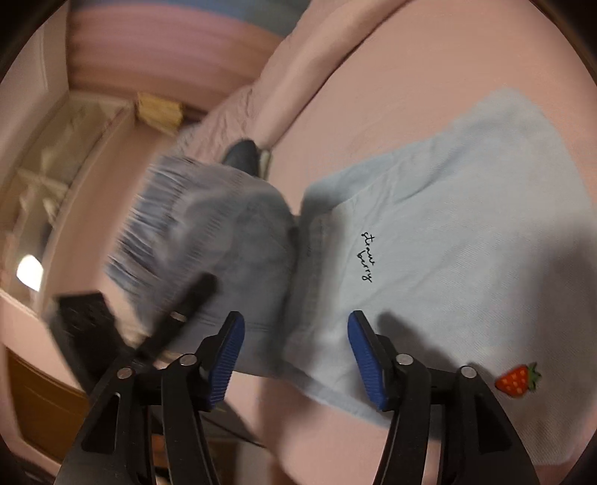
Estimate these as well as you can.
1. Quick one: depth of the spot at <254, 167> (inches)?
22.7 in
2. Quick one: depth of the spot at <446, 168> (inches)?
4.7 in
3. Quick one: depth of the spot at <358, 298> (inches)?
6.5 in
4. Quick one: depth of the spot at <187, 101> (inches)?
48.0 in
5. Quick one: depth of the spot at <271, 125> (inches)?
21.6 in
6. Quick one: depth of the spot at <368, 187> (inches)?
7.2 in
